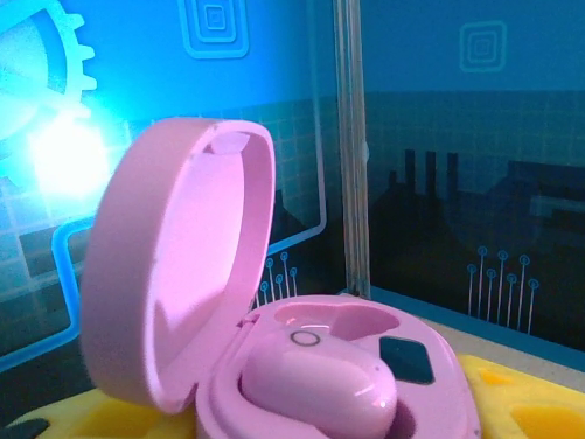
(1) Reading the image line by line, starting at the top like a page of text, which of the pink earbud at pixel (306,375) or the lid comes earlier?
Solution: the lid
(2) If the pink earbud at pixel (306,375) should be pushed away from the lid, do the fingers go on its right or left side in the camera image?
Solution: left
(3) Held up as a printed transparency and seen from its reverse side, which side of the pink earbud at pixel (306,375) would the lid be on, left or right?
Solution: right
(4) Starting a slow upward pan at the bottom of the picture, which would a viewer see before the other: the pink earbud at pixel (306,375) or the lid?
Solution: the pink earbud
